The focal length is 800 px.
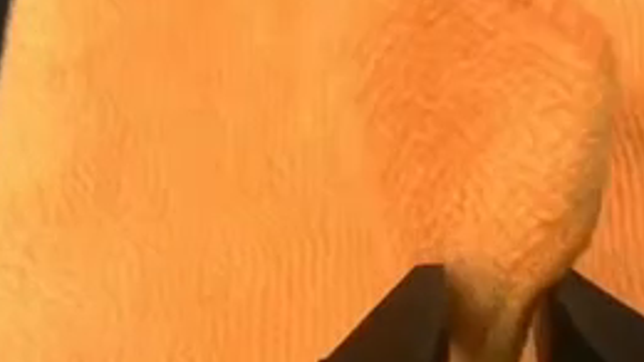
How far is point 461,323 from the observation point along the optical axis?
0.379 ft

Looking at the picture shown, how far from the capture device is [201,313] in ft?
0.479

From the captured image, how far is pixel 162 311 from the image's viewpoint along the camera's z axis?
0.148 metres

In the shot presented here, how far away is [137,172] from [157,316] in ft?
0.091

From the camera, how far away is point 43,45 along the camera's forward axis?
172 mm

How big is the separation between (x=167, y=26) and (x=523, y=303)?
9.3 centimetres

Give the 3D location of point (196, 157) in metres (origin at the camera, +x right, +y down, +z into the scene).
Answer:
(-0.023, -0.004, 0.155)

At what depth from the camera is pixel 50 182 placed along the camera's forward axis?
0.162 metres

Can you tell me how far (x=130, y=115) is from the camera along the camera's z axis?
0.529ft

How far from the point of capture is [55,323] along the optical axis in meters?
0.154

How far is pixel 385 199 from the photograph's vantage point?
0.140 m

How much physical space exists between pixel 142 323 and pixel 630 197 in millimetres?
89

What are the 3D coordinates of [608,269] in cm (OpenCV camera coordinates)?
(4.8, 1.5, 12.8)

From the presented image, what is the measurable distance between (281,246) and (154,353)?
29 mm

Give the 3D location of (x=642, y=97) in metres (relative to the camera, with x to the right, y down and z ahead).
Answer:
(0.056, -0.015, 0.135)

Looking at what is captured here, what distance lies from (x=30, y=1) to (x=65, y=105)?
0.027 metres

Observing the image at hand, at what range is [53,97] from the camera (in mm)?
168
